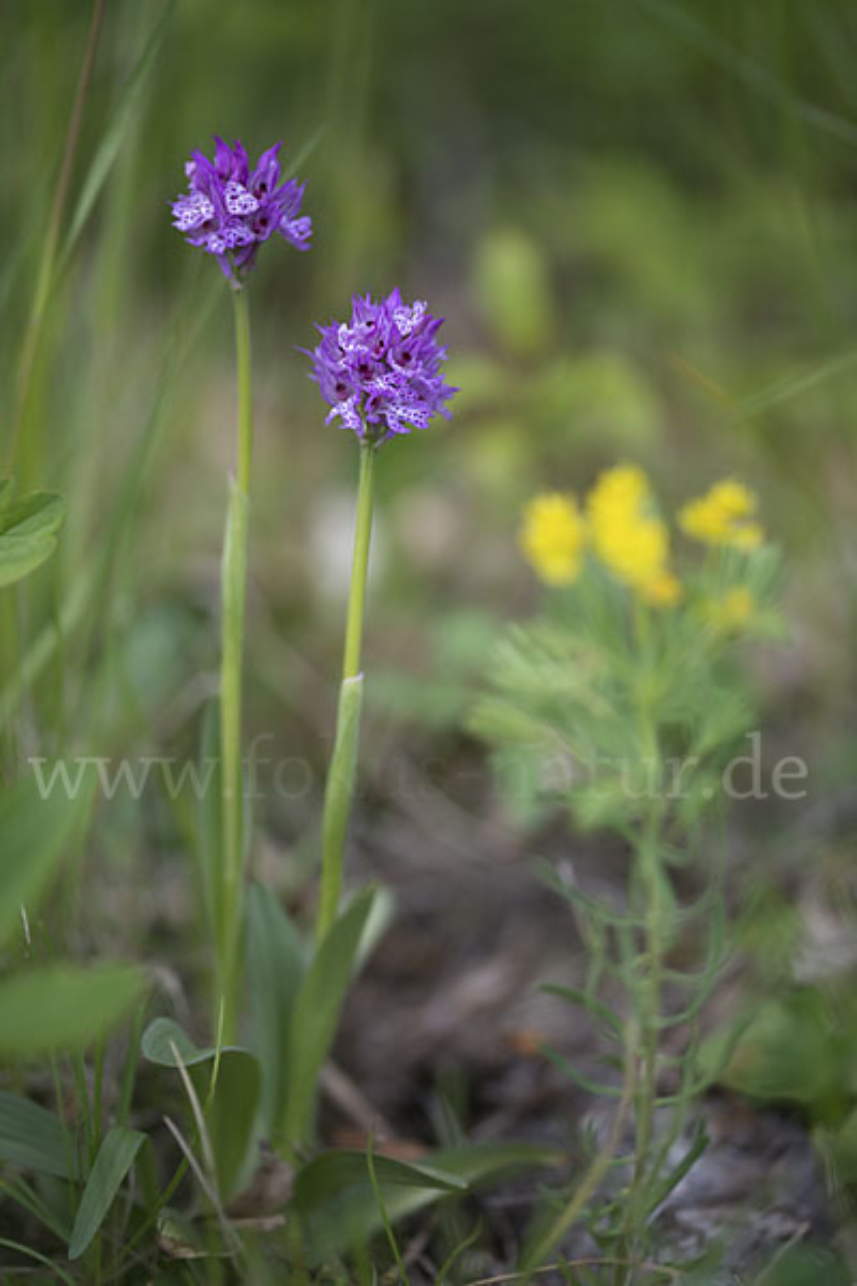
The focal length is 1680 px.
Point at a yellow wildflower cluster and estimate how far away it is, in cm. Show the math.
Pixel: (641, 539)
Endpoints: (523, 521), (755, 547)
Size in the image = sqrt((755 - 523)^2 + (547 - 521)^2) = 233 px
True size ≈ 5.5 cm
Depth = focal length * true size / size in the image = 1680 * 5.5 / 233 = 39.7 cm
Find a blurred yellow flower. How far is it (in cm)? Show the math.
Pixel: (630, 534)
Endpoints: (607, 470), (660, 605)
Size in the image = sqrt((660 - 607)^2 + (605 - 470)^2) = 145 px
True size ≈ 3.4 cm
Depth = focal length * true size / size in the image = 1680 * 3.4 / 145 = 39.4 cm
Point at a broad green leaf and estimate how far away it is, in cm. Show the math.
Pixel: (408, 1201)
Endpoints: (303, 1235), (555, 1149)
Size in the image = sqrt((555 - 303)^2 + (1235 - 1149)^2) = 266 px
True size ≈ 5.6 cm
Depth = focal length * true size / size in the image = 1680 * 5.6 / 266 = 35.4 cm
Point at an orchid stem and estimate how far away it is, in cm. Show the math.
Pixel: (234, 695)
Endpoints: (228, 1042), (241, 290)
Size in the image = sqrt((241 - 228)^2 + (1042 - 290)^2) = 752 px
True size ≈ 15.6 cm
Depth = focal length * true size / size in the image = 1680 * 15.6 / 752 = 34.9 cm
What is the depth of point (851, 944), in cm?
41.9
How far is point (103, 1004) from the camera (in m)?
0.266
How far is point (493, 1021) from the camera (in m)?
0.443
